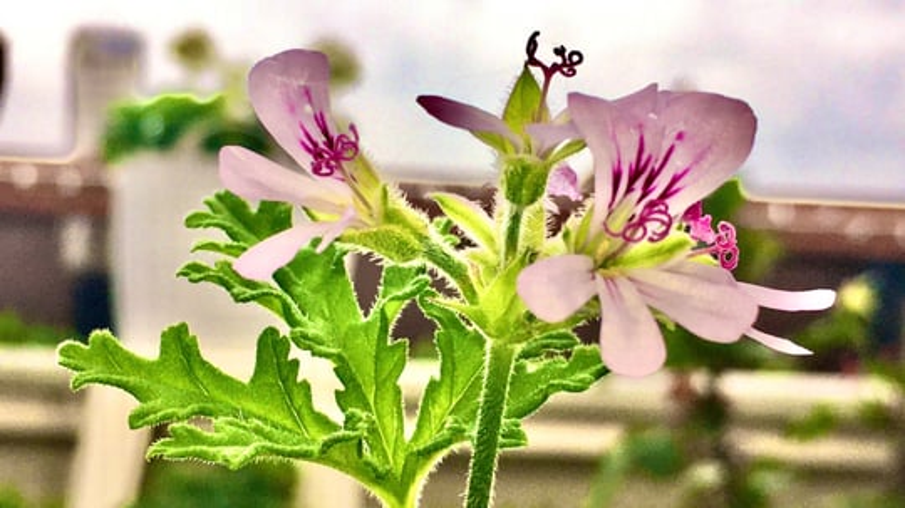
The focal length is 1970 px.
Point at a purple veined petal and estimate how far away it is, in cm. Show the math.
Location: (610, 136)
Opposite edges: (597, 223), (617, 99)
Span in the image = √((617 − 597)² + (223 − 99)²) = 126 px
True span ≈ 1.3 cm
Distance = focal length × true span / span in the image = 1970 × 1.3 / 126 = 20.3 cm
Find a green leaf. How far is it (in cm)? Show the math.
Location: (200, 381)
Opposite edges: (59, 357), (337, 428)
Span in the image = √((337 − 59)² + (428 − 357)²) = 287 px
True span ≈ 3.5 cm
Distance = focal length × true span / span in the image = 1970 × 3.5 / 287 = 24.0 cm
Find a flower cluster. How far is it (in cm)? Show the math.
Location: (532, 145)
Opposite edges: (225, 150), (833, 295)
Span in the image = √((833 − 225)² + (295 − 150)²) = 625 px
True span ≈ 6.7 cm
Distance = focal length × true span / span in the image = 1970 × 6.7 / 625 = 21.1 cm
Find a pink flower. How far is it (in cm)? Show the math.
Location: (649, 230)
Opposite edges: (652, 371), (659, 93)
Span in the image = √((659 − 652)² + (371 − 93)²) = 278 px
True span ≈ 2.9 cm
Distance = focal length × true span / span in the image = 1970 × 2.9 / 278 = 20.6 cm
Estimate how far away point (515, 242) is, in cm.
21.0
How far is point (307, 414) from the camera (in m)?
0.240
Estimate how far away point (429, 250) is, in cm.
21.9
